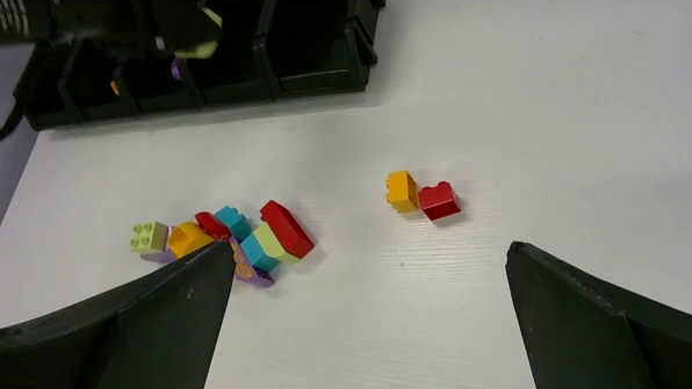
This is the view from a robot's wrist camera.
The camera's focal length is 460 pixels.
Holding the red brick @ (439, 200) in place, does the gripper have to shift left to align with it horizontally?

no

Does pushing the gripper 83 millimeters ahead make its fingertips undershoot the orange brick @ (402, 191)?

yes

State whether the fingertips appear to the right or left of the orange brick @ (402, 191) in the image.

left

